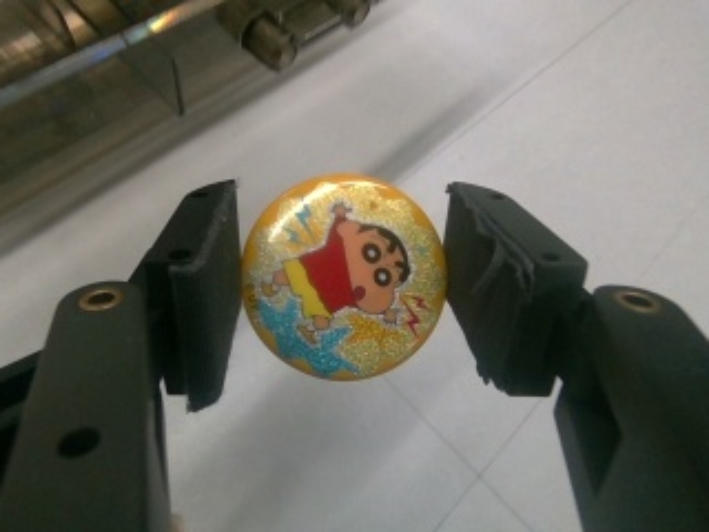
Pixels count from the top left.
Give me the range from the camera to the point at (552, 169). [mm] approx. 216 millimetres
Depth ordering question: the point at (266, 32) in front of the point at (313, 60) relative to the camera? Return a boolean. true
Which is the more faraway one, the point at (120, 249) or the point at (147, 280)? the point at (120, 249)
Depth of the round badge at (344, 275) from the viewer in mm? approx. 92 millimetres
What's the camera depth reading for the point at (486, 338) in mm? approx. 90 millimetres
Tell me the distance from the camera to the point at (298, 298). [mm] approx. 91 millimetres
